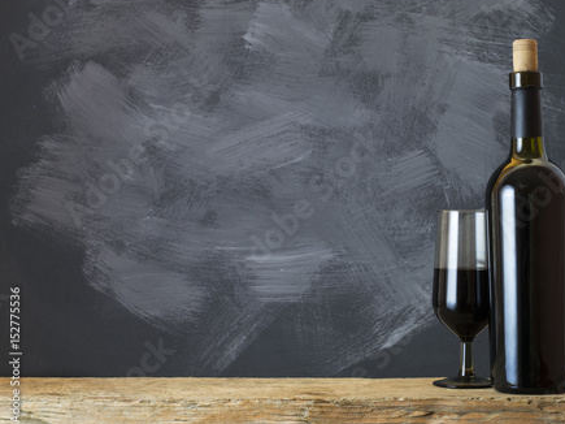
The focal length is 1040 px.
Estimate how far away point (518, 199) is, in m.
0.939
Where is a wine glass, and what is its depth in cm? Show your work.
Pixel: (463, 286)
Edges: (460, 211), (465, 388)
Apparent span = sqrt((465 - 460)^2 + (388 - 211)^2) = 177 px
True span: about 16.9 cm
Depth = focal length * true span / apparent span = 1040 * 16.9 / 177 = 99.3 cm
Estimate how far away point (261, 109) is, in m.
1.266
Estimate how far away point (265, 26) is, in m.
1.268
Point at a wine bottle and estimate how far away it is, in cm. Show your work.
Pixel: (530, 250)
Edges: (525, 39), (533, 393)
Apparent span = sqrt((533 - 525)^2 + (393 - 39)^2) = 354 px
True span: about 32.0 cm
Depth = focal length * true span / apparent span = 1040 * 32.0 / 354 = 94.0 cm
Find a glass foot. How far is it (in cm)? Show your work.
Pixel: (464, 383)
Edges: (433, 383), (490, 383)
Apparent span = 490 - 433 = 57 px
True span: about 5.4 cm
Depth = focal length * true span / apparent span = 1040 * 5.4 / 57 = 98.5 cm
